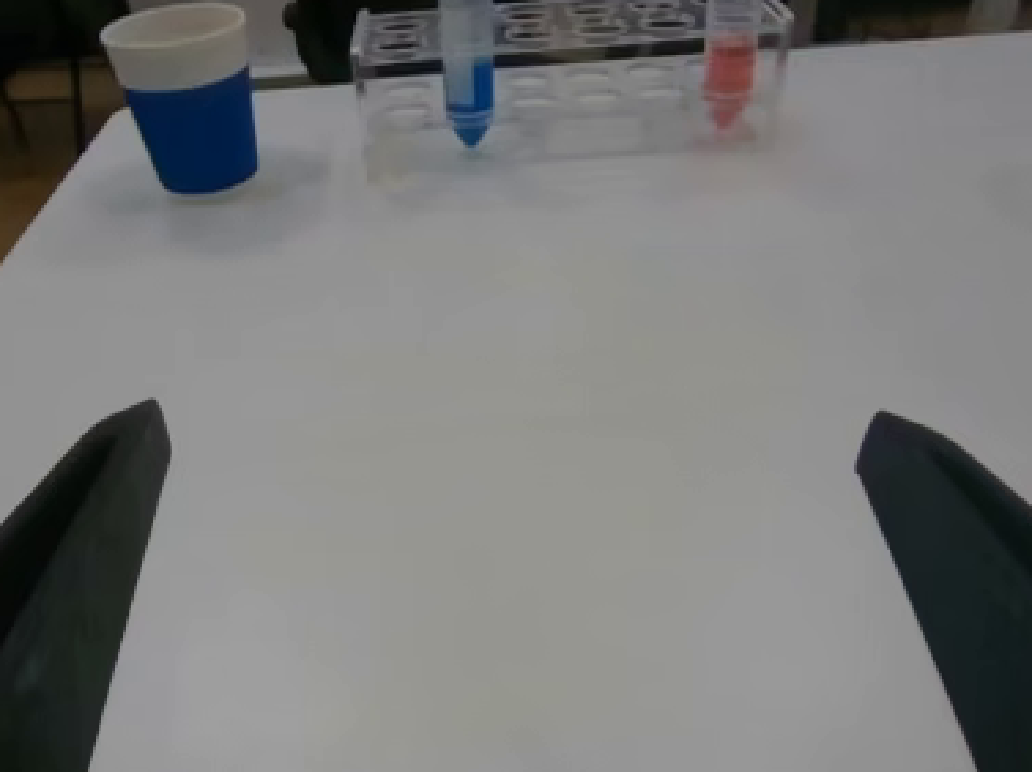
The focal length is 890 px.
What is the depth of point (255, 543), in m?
0.310
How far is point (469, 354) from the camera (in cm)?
38.2
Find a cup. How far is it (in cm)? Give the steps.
Position in the image: (173, 47)
Endpoints: (131, 108), (250, 91)
Span in pixels = √((250 − 131)² + (108 − 91)²) = 120 px
Real span ≈ 6.4 cm
Depth = focal length × real span ÷ span in pixels = 890 × 6.4 ÷ 120 = 47.5 cm
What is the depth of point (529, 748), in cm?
24.6
